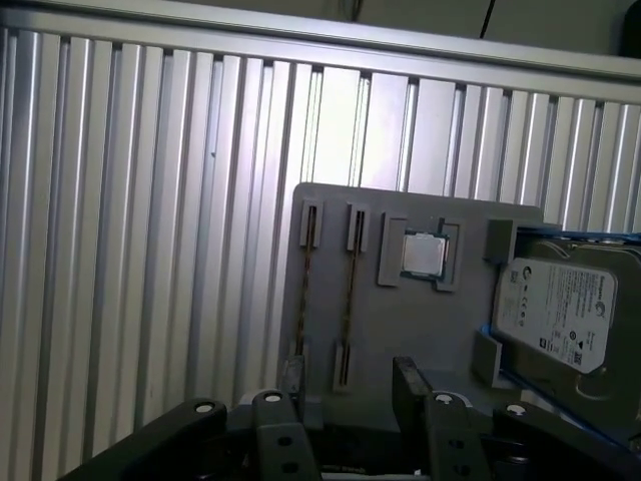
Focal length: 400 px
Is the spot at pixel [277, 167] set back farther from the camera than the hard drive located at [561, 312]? yes
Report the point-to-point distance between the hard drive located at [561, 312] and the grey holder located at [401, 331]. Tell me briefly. Close to 11.9 centimetres.
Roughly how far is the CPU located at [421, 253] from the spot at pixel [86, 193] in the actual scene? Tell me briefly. ~27.1 centimetres
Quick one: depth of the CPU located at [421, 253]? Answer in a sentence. It's 31.1 centimetres away.
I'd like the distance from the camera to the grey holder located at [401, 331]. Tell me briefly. 32.2 centimetres, roughly.
